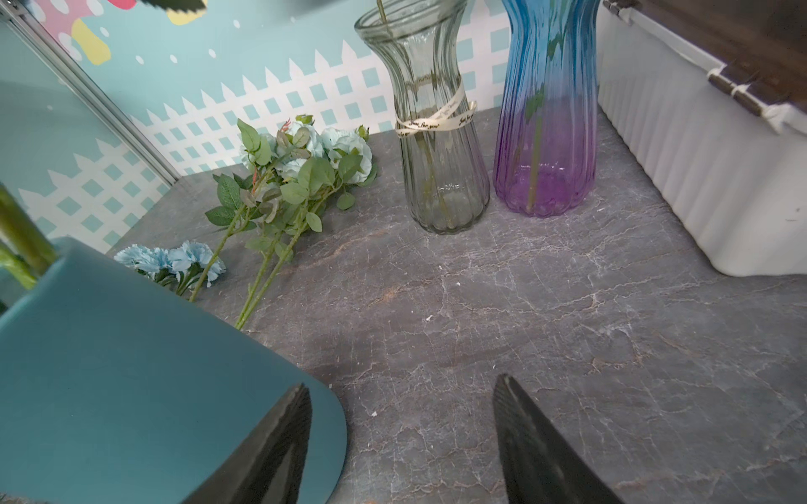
Question: Test item: indicate whether the cream ribbon is located left or right of the gripper. Format: JSON
Answer: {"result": "right"}

Question: Give the distance from the end effector fingertips to the blue vase at (547, 121). I need it in millimeters. Format: JSON
Answer: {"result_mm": 272}

Question: How much farther forward along the tool axis is the cream ribbon than the fingertips, in millimeters? Format: JSON
Answer: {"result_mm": 221}

